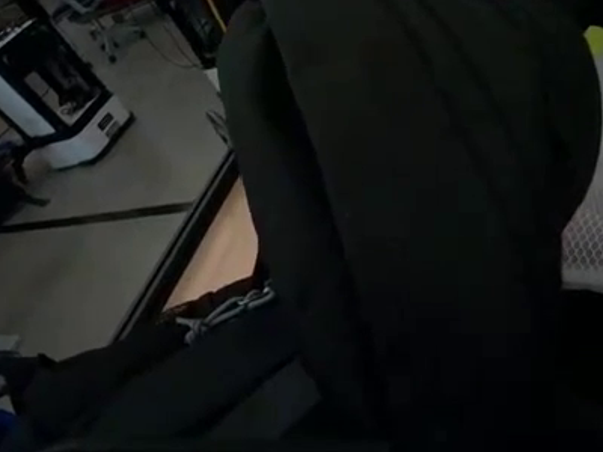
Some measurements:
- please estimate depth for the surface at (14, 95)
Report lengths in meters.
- 3.10 meters
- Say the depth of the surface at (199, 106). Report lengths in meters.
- 3.22 meters
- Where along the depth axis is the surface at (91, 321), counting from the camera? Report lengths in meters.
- 2.15 meters
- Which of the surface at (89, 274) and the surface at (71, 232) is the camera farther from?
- the surface at (71, 232)
